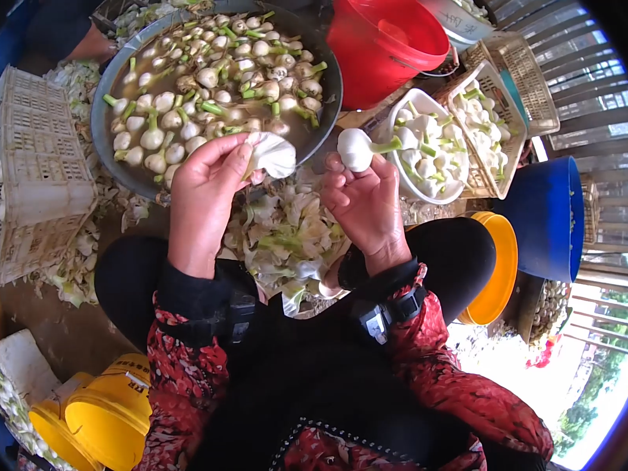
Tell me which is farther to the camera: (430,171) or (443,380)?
(430,171)

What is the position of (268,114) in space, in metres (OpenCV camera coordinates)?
(-0.100, -0.276, 0.491)

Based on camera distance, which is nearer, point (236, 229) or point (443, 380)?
point (443, 380)

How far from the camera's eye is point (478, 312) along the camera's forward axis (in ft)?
1.770

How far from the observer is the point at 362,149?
23.5 centimetres

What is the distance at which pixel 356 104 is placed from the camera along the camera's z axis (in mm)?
671

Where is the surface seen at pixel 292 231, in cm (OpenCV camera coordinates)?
(-5.0, -1.0, 56.6)

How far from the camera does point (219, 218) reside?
20.5cm

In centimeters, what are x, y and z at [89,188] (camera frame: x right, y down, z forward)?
(-54.8, -11.9, 38.9)

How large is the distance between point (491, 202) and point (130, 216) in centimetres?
142.4

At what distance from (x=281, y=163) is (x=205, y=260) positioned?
0.404 feet

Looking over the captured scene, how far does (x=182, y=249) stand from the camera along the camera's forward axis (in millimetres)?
186

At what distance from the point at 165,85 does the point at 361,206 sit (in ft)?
1.781

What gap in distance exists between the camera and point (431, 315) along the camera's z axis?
28.6cm

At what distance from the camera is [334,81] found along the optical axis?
0.499 meters

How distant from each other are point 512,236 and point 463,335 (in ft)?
1.995

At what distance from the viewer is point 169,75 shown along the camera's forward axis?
41.8 centimetres

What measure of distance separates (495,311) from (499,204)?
585 millimetres

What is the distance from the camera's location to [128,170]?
0.394 m

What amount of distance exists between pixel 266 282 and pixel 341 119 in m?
0.531
